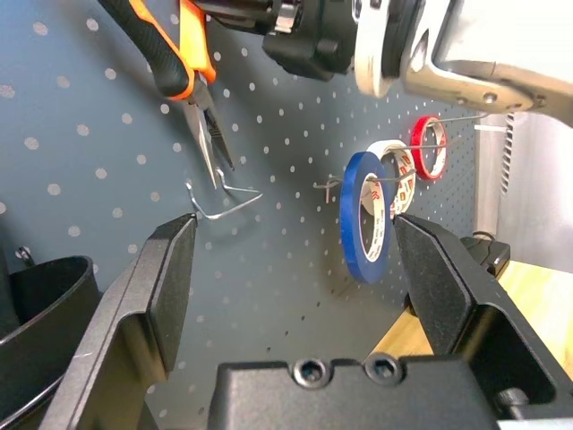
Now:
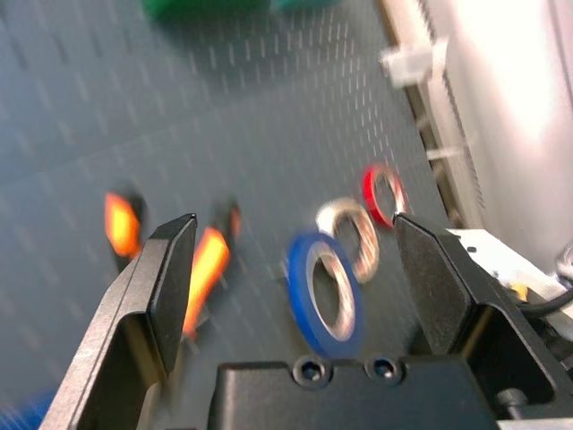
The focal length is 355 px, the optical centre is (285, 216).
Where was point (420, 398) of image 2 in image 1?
on the gripper
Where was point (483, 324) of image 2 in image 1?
on the gripper
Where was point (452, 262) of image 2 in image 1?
on the gripper
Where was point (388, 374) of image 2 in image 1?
on the gripper
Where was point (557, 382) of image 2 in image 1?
on the gripper
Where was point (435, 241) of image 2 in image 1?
on the gripper
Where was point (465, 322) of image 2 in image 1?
on the gripper
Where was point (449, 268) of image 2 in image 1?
on the gripper
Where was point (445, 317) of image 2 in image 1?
on the gripper
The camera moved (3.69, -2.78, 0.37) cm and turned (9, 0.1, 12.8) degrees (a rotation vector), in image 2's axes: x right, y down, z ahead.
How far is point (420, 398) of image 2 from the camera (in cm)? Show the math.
Same point in image 1: it moves with the camera, so can't triangulate
Depth by eye: about 5.7 cm
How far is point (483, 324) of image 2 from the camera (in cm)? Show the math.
Same point in image 1: it moves with the camera, so can't triangulate
Depth by eye: about 8.3 cm
